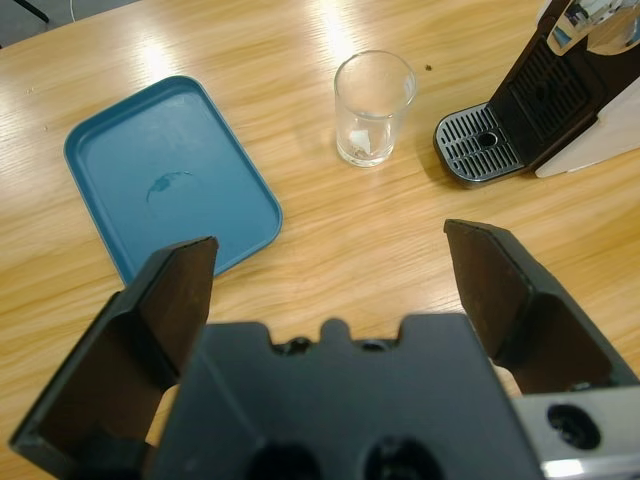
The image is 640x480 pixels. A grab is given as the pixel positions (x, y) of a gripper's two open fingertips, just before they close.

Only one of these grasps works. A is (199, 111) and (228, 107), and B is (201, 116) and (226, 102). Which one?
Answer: B

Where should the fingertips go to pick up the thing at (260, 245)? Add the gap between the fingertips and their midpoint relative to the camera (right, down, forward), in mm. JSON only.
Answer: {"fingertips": [[212, 132], [234, 115]], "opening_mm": 33, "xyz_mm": [-118, -155, 340]}

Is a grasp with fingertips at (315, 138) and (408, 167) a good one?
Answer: No

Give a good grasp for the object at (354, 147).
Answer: [[324, 99], [417, 116]]

